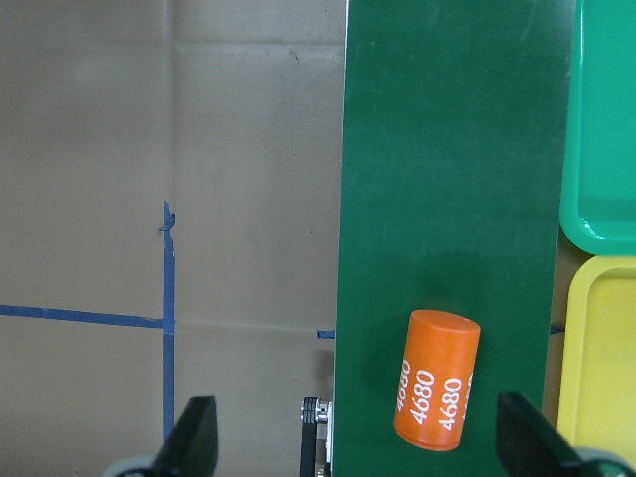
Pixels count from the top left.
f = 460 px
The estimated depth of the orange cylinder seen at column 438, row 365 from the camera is 29 cm.
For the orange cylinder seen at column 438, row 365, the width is 4 cm.
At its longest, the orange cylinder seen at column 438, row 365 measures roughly 9 cm.
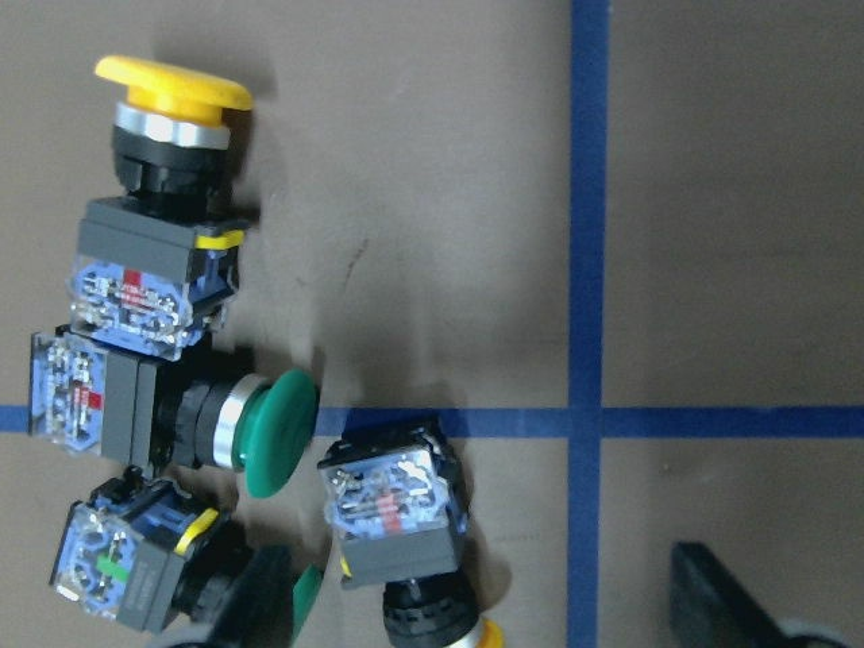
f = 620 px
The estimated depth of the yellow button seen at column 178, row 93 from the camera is 16 cm.
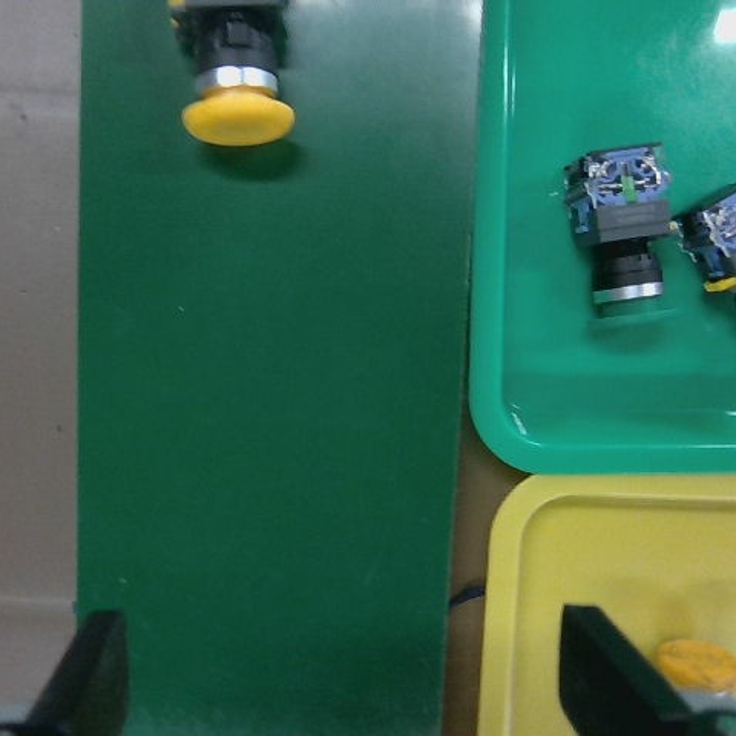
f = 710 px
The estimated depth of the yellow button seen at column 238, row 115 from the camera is 24 cm.
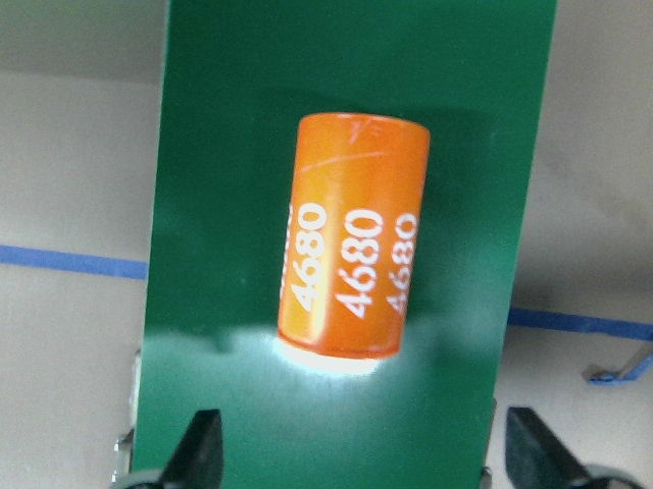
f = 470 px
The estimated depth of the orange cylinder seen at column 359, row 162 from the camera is 15 cm.
